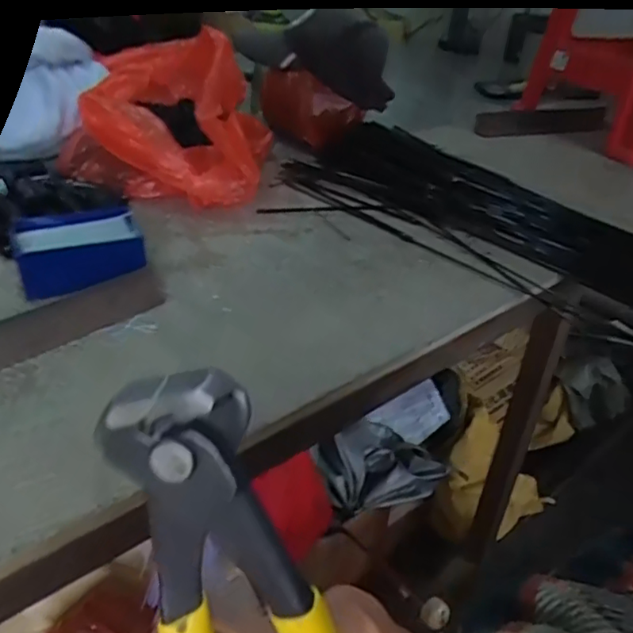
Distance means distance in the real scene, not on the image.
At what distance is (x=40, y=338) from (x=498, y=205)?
1.860 ft

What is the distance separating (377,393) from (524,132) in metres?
0.928

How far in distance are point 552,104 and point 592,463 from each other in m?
0.931

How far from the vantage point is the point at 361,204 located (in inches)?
31.17

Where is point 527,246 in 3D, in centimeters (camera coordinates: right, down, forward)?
(24.8, -8.3, 67.5)

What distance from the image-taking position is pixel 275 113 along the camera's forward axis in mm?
1014

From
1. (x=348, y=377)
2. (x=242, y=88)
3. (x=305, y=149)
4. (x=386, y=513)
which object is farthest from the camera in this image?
(x=386, y=513)

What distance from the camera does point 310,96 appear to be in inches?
38.02

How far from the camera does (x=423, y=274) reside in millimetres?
614

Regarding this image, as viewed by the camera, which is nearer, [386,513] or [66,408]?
[66,408]

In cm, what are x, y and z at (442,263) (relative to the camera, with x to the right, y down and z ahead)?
(14.2, -5.9, 64.4)

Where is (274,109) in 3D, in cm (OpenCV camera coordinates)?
(-7.4, -36.6, 101.4)

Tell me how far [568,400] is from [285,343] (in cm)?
112.7

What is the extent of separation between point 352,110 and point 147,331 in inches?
25.06

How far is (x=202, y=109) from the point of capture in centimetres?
72.5

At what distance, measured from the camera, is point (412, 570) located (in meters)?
1.159

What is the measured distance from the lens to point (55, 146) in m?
0.834

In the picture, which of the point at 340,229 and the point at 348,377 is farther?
the point at 340,229

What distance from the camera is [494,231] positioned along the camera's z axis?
0.697 m

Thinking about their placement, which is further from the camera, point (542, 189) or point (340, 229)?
point (542, 189)

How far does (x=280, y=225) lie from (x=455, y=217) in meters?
0.225

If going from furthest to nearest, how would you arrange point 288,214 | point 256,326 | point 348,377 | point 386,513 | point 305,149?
point 386,513 > point 305,149 > point 288,214 > point 256,326 > point 348,377

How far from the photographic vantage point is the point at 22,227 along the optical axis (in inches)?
21.91
